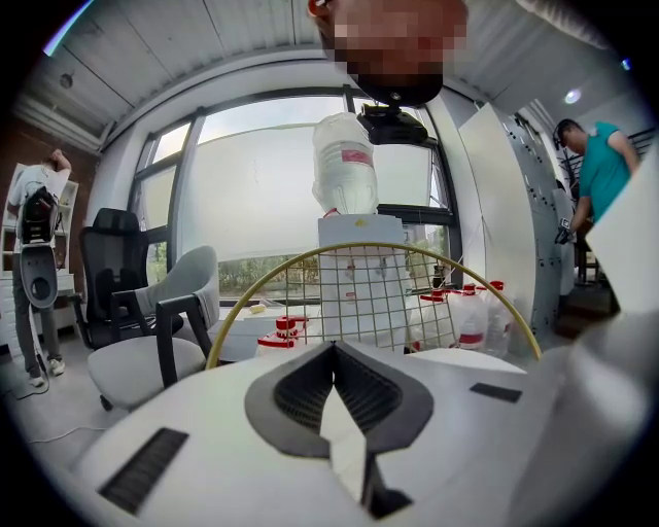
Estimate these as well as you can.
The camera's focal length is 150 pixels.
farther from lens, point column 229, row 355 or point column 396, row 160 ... point column 396, row 160
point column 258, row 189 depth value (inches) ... 44.8
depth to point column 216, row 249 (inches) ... 44.5
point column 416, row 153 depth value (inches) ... 48.7
